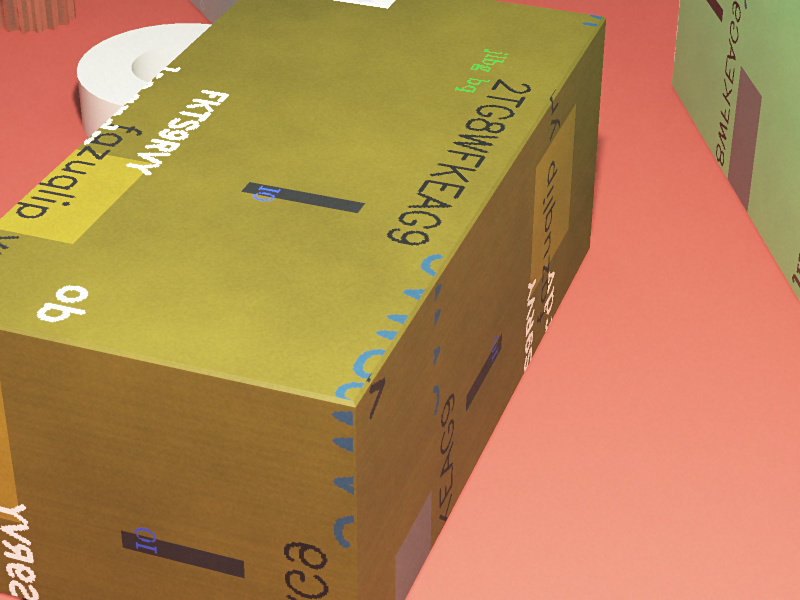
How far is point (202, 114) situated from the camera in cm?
44.5

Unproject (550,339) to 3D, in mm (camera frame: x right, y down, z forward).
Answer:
(42, 11, 498)

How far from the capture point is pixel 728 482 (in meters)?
0.445

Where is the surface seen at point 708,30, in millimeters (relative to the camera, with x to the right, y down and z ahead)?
(101, -88, 583)

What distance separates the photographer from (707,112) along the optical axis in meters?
0.590

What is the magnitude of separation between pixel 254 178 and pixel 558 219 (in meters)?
0.104

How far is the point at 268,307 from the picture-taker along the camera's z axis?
0.371 m

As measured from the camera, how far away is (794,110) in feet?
1.660

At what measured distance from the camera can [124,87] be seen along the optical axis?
1.925 ft

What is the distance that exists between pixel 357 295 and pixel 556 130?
0.362 ft

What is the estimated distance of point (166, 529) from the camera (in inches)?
14.93

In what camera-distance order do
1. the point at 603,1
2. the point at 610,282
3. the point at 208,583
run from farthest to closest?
the point at 603,1, the point at 610,282, the point at 208,583

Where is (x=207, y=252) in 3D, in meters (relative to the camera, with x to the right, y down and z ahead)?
(-0.042, -0.010, 0.390)

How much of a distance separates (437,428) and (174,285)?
70 mm

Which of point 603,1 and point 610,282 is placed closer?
point 610,282

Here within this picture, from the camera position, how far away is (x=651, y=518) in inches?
17.05

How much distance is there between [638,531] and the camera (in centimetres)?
42.9

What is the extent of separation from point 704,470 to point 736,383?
0.040 meters

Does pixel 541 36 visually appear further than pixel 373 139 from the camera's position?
Yes

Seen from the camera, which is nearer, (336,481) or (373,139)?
(336,481)

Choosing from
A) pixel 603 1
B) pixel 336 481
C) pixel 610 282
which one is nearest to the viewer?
pixel 336 481

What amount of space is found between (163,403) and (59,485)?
0.039 m

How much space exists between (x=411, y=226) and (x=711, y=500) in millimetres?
107
